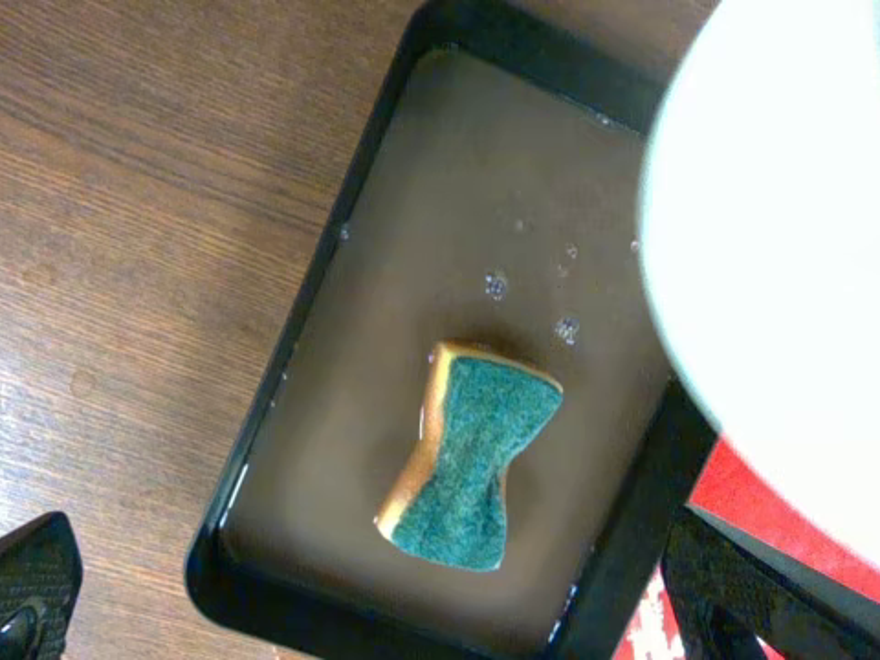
Relative to the gripper, the black tray at pixel column 257, row 604 is on the left.
To be in line with the sponge at pixel column 490, row 400, the fingertips should slide 0.049 m to the right.
On the wrist cam picture, the black tray at pixel column 257, row 604 is away from where the fingers aim, vertically, by 0.152 m down.
Counting only the direction the gripper points, the sponge at pixel column 490, row 400 is ahead of the jaw tips by 0.141 m.
